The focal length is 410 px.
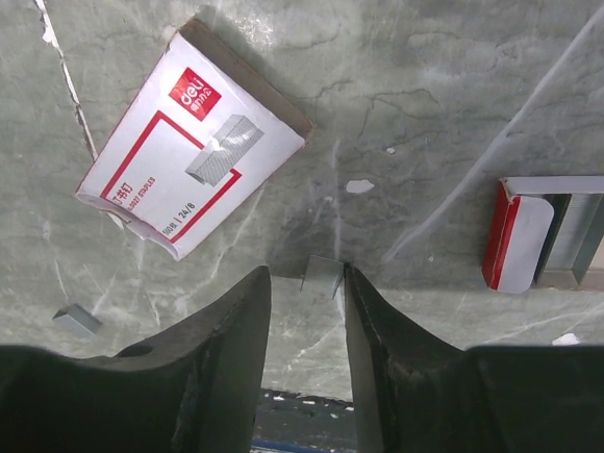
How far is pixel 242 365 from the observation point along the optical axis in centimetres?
10.0

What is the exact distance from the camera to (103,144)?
0.425 feet

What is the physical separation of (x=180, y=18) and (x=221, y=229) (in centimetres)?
6.9

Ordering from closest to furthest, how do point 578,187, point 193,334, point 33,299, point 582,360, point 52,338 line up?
1. point 582,360
2. point 193,334
3. point 578,187
4. point 33,299
5. point 52,338

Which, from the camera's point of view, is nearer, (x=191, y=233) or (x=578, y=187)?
(x=578, y=187)

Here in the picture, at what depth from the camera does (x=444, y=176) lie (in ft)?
0.381

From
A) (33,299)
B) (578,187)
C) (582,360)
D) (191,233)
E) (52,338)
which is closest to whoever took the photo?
(582,360)

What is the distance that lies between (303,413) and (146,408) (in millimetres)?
192

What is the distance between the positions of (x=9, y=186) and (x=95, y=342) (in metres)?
0.097

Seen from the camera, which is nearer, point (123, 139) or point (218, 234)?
point (123, 139)

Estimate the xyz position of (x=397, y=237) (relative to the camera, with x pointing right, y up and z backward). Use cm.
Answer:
(3.2, -0.4, -13.4)

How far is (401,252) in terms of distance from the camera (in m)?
0.138

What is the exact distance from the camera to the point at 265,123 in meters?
0.102

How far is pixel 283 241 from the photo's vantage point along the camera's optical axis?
14.4cm

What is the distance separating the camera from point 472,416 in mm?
33

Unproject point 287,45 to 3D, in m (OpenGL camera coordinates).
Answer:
(-0.003, 0.045, -0.100)

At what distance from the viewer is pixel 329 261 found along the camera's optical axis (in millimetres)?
147

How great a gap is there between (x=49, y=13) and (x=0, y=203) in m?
0.083

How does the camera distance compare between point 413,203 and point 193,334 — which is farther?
point 413,203

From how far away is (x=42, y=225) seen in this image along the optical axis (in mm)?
160

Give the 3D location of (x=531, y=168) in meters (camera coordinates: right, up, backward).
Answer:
(0.064, 0.016, -0.110)

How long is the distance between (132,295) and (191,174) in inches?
3.48

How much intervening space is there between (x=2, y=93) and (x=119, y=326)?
0.115m
